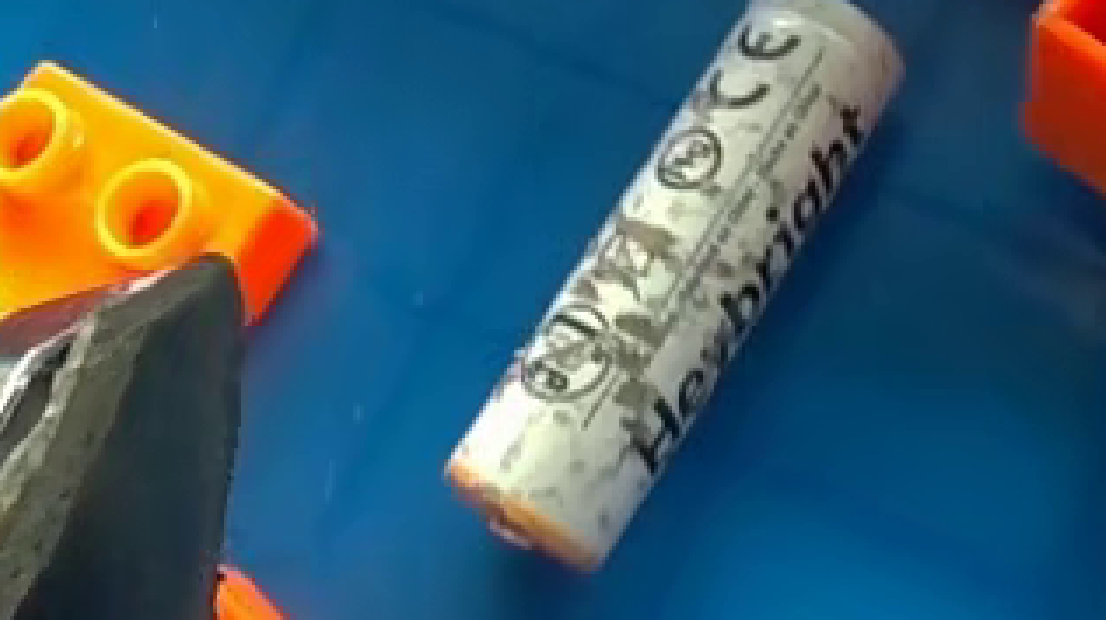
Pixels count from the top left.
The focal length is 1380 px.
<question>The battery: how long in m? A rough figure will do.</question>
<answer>0.05</answer>
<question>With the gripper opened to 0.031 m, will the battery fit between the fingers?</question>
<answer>Yes</answer>
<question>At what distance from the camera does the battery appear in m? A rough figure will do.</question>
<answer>0.10</answer>
